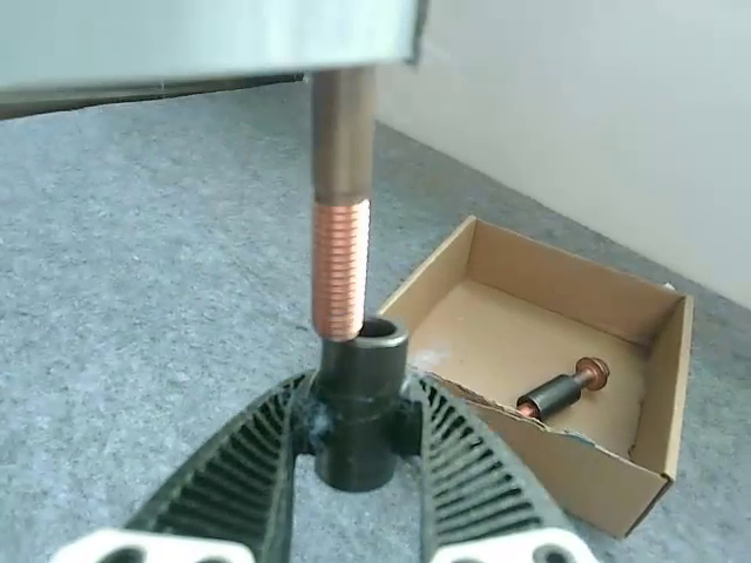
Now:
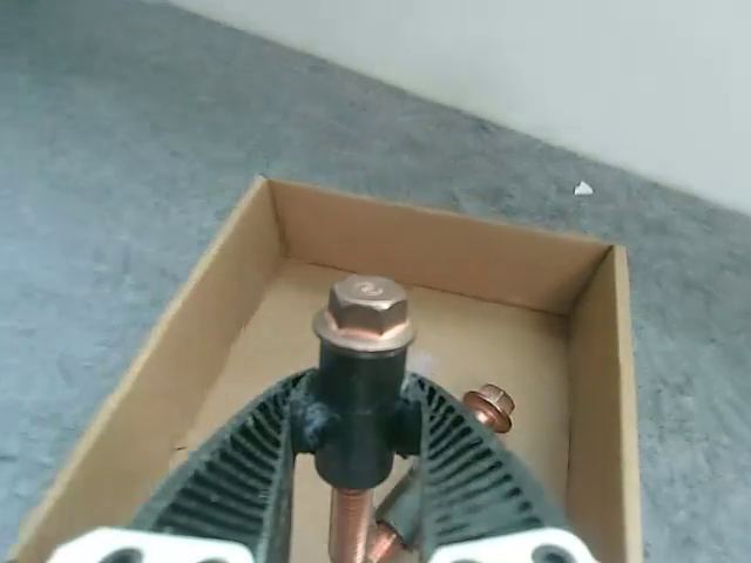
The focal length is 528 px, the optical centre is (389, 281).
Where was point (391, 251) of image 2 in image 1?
[538, 281]
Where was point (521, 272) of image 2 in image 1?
[622, 309]
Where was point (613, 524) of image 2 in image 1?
[669, 412]
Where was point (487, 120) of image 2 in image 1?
[602, 235]
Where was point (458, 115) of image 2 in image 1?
[581, 228]
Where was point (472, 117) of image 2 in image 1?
[591, 231]
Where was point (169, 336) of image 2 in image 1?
[424, 276]
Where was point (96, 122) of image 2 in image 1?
hidden
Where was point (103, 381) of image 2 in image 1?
hidden
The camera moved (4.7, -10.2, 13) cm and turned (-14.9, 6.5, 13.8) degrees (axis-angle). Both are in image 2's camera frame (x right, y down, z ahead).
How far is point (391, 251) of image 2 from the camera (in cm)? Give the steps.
Match in image 1: (538, 281)
Lens distortion: small
Corrected for the turn = (538, 281) rotated by (14.9, -6.5, -13.8) degrees = (459, 114)
Disparity in y = 114 - 251 = -137 px
Pixels from centre = 114 - 281 = -167 px
Depth = (focal length × move down - pixels from centre × move ahead) / disparity = (528 × (-10.2) - (-167) × 13) / (-137) = (-5385.6 - (-2171)) / (-137) = -3214.6 / (-137) = 23.5 cm
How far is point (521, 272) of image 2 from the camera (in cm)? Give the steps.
Match in image 1: (622, 309)
Lens distortion: small
Corrected for the turn = (622, 309) rotated by (14.9, -6.5, -13.8) degrees = (544, 124)
Disparity in y = 124 - 272 = -148 px
Pixels from centre = 124 - 281 = -157 px
Depth = (focal length × move down - pixels from centre × move ahead) / disparity = (528 × (-10.2) - (-157) × 13) / (-148) = (-5385.6 - (-2041)) / (-148) = -3344.6 / (-148) = 22.6 cm
